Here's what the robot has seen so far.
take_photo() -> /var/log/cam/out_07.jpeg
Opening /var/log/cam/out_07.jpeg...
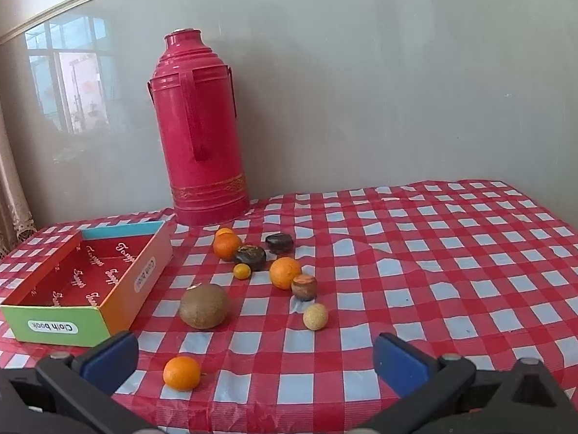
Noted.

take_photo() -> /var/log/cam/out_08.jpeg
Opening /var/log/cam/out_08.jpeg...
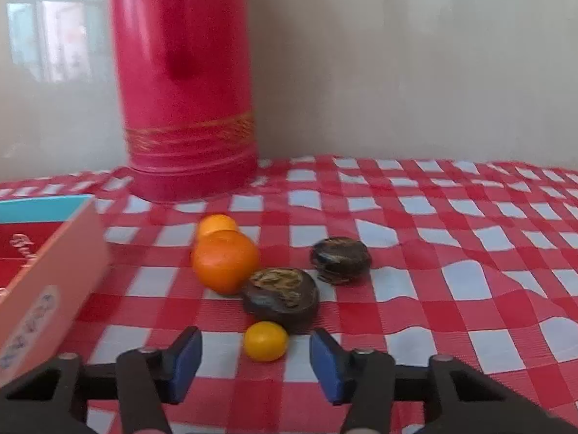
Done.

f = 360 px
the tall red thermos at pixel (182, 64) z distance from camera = 29 cm
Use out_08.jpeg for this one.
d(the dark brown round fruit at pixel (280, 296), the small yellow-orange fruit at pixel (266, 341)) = 3 cm
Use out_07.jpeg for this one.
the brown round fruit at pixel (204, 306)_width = 5 cm
